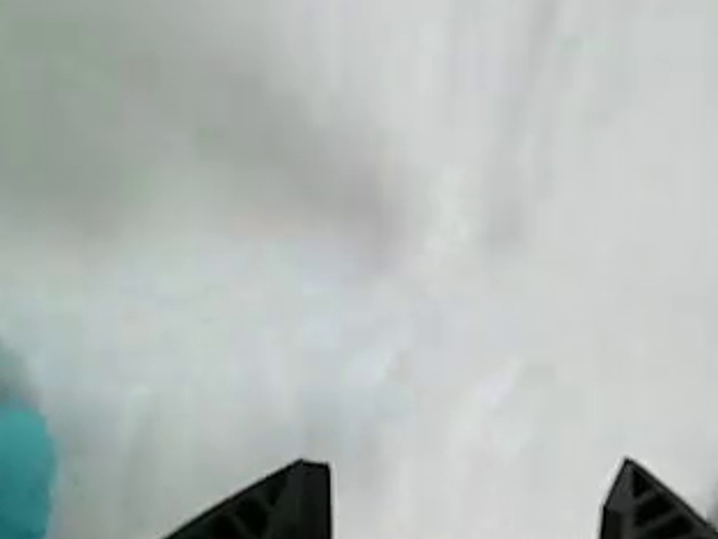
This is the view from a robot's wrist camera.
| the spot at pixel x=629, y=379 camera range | 16.1cm |
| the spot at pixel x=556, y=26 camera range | 14.0cm |
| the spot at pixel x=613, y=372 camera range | 16.1cm |
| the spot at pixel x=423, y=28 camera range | 14.0cm |
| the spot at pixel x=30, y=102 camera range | 14.4cm |
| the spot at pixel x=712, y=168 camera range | 14.8cm |
